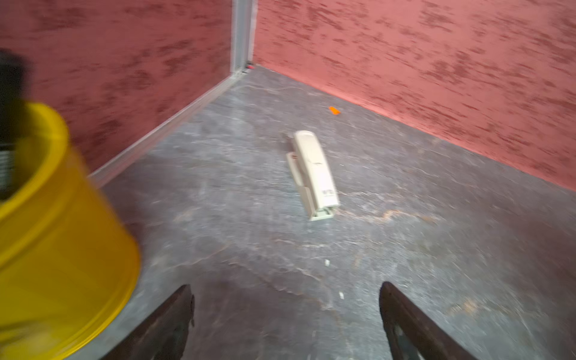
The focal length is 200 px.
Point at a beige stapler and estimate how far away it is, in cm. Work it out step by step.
Pixel: (314, 174)
Endpoints: (296, 131), (326, 218)
Size in pixels = sqrt((326 - 296)^2 + (218 - 131)^2) = 92 px
True size ≈ 10.5 cm
Depth = focal length * true size / size in pixels = 200 * 10.5 / 92 = 22.8 cm
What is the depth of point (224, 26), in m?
0.409
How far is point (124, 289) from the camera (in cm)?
14.6
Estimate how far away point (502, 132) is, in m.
0.434
